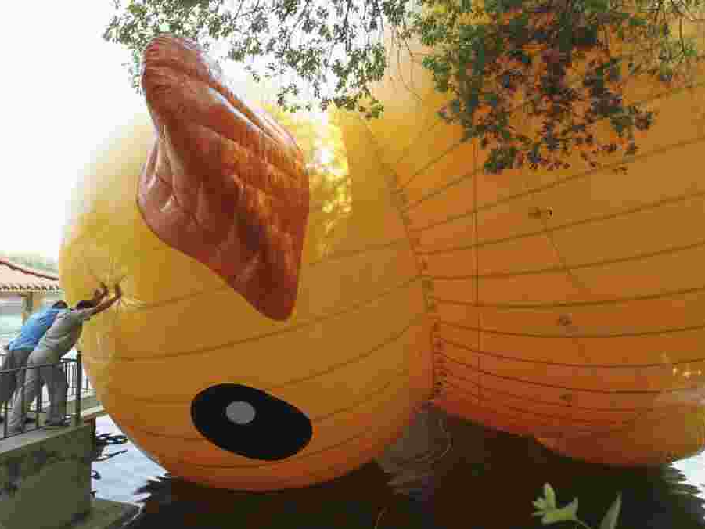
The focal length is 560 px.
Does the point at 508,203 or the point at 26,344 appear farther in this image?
the point at 26,344

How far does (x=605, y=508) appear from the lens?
6006 mm

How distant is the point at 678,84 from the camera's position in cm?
417

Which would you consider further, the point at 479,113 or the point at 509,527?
the point at 509,527

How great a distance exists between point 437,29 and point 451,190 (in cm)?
127

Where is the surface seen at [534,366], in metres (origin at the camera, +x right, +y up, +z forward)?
(1.53, -0.86, 4.71)

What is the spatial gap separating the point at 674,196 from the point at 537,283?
3.75 ft

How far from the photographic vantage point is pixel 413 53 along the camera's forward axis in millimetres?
5194

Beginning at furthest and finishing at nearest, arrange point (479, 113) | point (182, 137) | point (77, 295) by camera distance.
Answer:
point (77, 295) > point (479, 113) > point (182, 137)

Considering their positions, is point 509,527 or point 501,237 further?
point 509,527

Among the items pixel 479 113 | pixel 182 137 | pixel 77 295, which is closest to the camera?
pixel 182 137

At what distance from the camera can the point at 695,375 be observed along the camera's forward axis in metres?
4.53

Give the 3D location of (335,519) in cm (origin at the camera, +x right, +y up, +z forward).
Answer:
(-18, -260, 570)

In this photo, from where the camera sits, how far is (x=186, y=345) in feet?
14.8

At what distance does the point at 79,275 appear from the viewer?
520 centimetres

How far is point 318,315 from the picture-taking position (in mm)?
4489

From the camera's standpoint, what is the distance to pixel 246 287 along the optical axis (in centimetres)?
434

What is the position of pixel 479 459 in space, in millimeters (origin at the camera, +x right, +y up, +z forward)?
(1720, -2653, 7620)

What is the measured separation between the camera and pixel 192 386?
462 cm

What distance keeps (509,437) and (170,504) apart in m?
5.00

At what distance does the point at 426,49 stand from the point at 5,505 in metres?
5.27

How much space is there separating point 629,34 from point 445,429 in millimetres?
6363

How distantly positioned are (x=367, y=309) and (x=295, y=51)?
2.28m
